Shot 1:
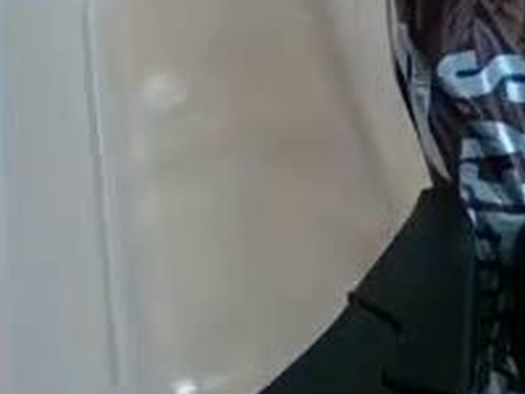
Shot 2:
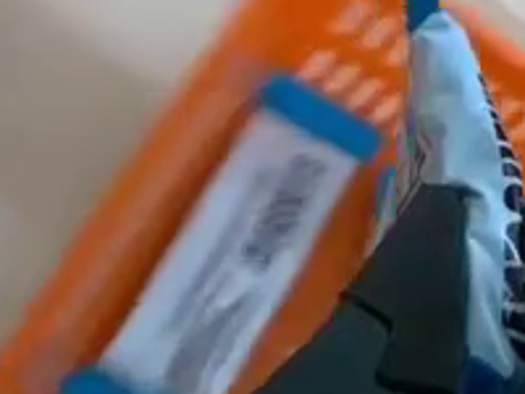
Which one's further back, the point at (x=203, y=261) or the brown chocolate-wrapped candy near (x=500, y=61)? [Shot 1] the point at (x=203, y=261)
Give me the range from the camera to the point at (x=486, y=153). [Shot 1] 3.8 in
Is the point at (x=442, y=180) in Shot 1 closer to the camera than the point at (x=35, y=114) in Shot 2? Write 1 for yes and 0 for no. 1
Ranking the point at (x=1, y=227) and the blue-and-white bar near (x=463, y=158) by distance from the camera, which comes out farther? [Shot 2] the point at (x=1, y=227)
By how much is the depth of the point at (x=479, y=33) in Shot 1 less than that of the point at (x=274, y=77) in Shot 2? 4.8 in
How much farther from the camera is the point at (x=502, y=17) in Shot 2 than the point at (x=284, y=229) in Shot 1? 1.7 in
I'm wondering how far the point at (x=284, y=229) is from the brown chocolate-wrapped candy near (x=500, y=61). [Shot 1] 4.5 in
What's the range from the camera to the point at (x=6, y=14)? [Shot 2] 8.8 in
